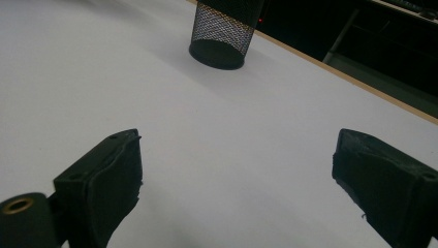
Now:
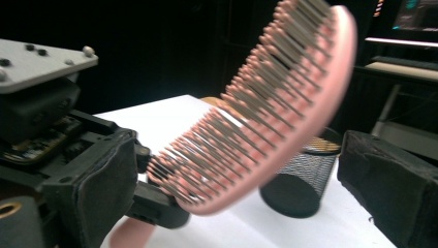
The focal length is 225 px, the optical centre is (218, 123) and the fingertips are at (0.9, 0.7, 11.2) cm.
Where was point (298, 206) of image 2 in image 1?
[224, 60]
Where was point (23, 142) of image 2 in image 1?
out of view
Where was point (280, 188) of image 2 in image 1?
[207, 47]
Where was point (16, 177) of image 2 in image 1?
out of view
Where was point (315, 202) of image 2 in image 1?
[240, 59]
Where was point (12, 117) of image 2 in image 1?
out of view
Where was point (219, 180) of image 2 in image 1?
out of view
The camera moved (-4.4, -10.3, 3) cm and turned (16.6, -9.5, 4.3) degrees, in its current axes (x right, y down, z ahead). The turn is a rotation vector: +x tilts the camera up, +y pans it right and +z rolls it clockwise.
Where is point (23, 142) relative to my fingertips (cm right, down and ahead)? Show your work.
Match in image 1: out of view, so can't triangulate
Estimated depth ≈ 13.9 cm
Right of the camera ≈ -12.2 cm
Down from the camera ≈ 1.1 cm
From the fingertips = (right, down, depth) - fingertips = (-12.2, 1.1, 13.9) - (0.9, 0.7, 11.2) = (-13.1, 0.4, 2.7) cm
Would closing now pinch that exact spot? no
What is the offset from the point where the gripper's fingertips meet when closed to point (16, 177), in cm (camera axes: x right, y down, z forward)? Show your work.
Match in image 1: out of view, so can't triangulate
Estimated depth ≈ 12.5 cm
Right of the camera = (x - centre x) * depth / focal length = (16 - 218) * 12.5 / 225 = -11.2 cm
Down from the camera = (y - centre y) * depth / focal length = (177 - 123) * 12.5 / 225 = 3.0 cm
From the fingertips = (right, down, depth) - fingertips = (-11.2, 3.0, 12.5) - (0.9, 0.7, 11.2) = (-12.1, 2.3, 1.3) cm
Would closing now pinch that exact spot? no
